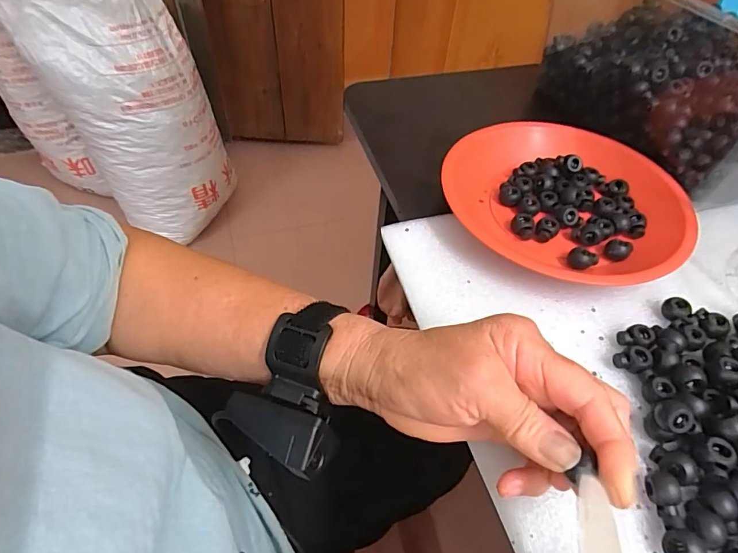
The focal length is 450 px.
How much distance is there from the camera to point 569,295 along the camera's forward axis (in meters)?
0.34

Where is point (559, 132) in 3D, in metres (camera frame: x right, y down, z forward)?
(0.180, -0.136, 0.429)

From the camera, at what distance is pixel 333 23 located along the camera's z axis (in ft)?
4.34

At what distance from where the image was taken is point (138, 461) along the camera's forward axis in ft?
0.70

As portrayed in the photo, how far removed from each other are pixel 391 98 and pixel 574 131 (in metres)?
0.20

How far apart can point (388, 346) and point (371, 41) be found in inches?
62.37

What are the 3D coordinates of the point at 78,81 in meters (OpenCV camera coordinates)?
(-0.602, -0.406, 0.938)

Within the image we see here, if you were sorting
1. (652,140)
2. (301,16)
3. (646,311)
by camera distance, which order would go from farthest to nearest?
(301,16) > (652,140) > (646,311)

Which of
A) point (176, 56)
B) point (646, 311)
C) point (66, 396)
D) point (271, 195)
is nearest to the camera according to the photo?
point (66, 396)

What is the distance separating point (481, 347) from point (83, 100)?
1.08m

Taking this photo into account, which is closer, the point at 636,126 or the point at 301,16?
the point at 636,126

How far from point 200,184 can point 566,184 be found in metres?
1.02

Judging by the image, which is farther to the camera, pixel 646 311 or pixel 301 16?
pixel 301 16

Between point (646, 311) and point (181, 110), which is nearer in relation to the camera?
point (646, 311)

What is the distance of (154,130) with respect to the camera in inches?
40.92

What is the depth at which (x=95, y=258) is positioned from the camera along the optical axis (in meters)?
0.27

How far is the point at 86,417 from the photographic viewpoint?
0.662 feet

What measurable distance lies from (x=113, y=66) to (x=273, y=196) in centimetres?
62.7

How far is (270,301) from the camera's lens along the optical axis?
28.8 centimetres

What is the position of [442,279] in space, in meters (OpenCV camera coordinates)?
(0.055, 0.002, 0.340)

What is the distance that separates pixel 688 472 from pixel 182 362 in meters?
0.31

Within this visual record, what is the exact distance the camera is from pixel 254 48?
1403 mm

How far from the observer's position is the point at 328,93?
4.966 ft
